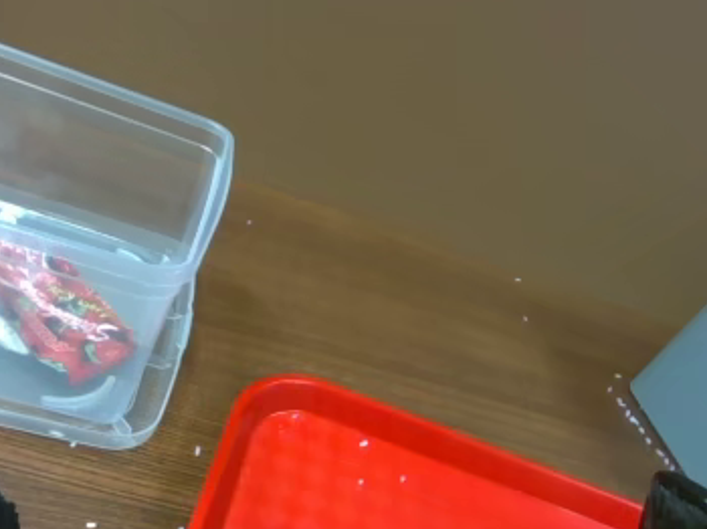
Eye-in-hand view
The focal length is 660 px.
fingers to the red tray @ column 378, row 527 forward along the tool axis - 0.163m
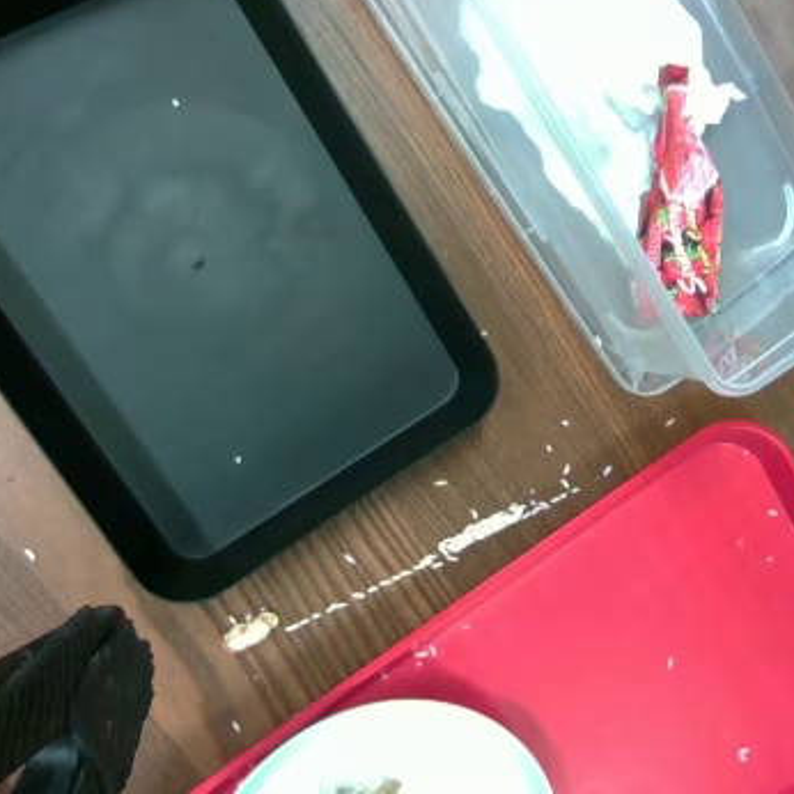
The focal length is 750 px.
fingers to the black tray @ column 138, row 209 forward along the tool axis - 0.279m
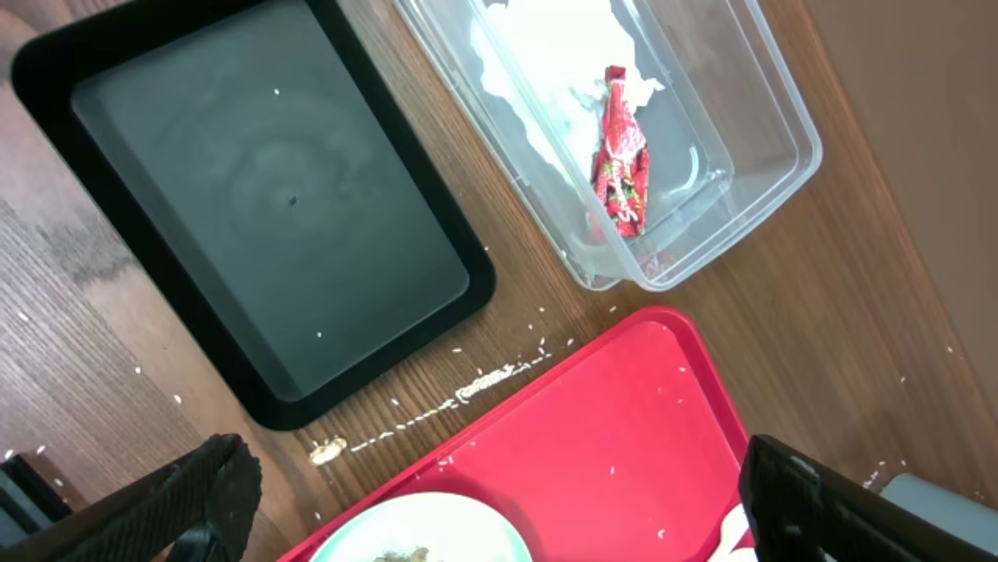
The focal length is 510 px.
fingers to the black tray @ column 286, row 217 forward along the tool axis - 0.269m
